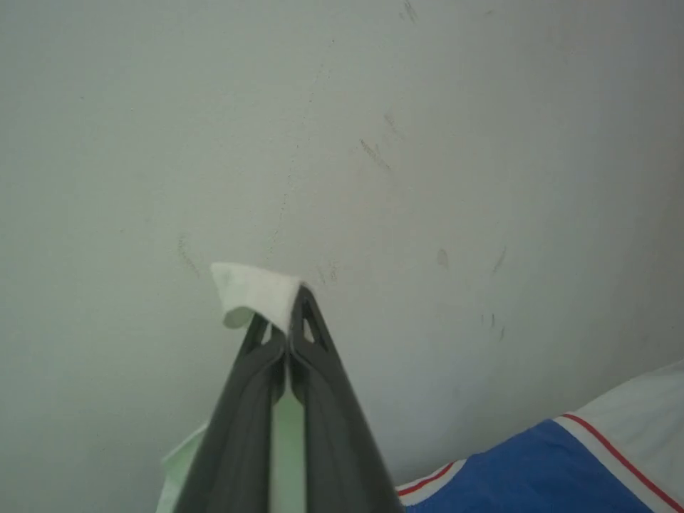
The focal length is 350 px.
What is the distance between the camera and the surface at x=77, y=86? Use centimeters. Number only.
18.7
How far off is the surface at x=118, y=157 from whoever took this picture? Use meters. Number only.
0.203
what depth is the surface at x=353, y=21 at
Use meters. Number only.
0.246
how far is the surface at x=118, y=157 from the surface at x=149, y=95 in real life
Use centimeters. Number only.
4.2
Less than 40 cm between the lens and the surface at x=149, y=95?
yes
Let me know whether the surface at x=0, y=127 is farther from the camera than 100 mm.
yes
